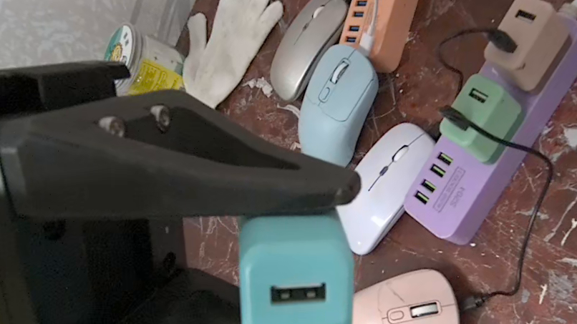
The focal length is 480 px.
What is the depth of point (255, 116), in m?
0.550
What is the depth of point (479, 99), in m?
0.295
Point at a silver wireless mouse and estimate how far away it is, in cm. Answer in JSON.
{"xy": [313, 33], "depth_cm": 47.5}
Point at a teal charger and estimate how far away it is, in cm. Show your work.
Location: (293, 250)
Edges: (241, 311), (352, 305)
Span in the image = sqrt((352 - 241)^2 + (311 - 305)^2) = 111 px
Actual span ≈ 2.5 cm
Distance = focal length * actual span / span in the image = 480 * 2.5 / 111 = 10.8 cm
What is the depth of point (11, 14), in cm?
60.9
